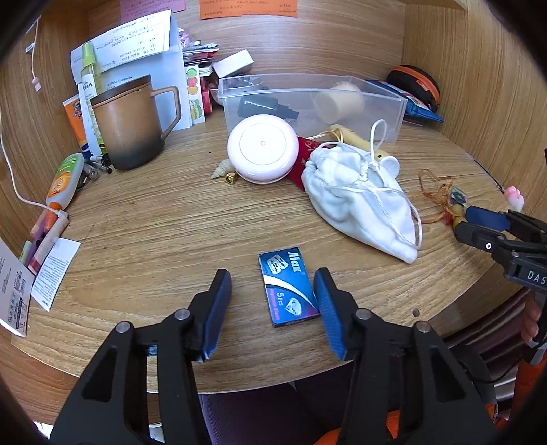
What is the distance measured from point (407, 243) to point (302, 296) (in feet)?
0.280

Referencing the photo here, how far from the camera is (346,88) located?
26.8 centimetres

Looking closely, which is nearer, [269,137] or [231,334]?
[231,334]

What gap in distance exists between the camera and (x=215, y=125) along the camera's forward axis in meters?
0.315

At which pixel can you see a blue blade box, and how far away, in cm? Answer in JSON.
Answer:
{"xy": [289, 287], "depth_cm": 11.7}

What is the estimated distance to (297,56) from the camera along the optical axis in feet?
1.210

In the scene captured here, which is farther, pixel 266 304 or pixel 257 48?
pixel 257 48

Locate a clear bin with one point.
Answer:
[397,103]

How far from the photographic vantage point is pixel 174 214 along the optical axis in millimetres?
171

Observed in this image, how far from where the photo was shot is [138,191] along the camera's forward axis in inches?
7.79

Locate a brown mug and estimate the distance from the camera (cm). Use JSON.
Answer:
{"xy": [128, 127], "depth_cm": 19.0}

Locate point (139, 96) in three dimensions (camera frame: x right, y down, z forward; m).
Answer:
(-0.158, -0.148, 0.177)

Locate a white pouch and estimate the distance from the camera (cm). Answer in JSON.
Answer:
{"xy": [362, 209], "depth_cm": 13.0}

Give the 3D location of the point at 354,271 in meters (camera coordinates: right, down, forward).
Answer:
(0.054, 0.034, 0.132)

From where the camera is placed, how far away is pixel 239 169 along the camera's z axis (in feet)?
0.554

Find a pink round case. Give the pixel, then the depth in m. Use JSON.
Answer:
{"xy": [262, 149], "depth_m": 0.167}

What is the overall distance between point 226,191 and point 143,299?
0.390 feet

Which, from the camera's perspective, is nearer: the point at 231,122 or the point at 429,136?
the point at 231,122

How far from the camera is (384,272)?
0.130 metres

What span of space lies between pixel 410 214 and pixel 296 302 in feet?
0.351

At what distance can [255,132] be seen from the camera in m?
0.167

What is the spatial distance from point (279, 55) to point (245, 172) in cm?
38.2
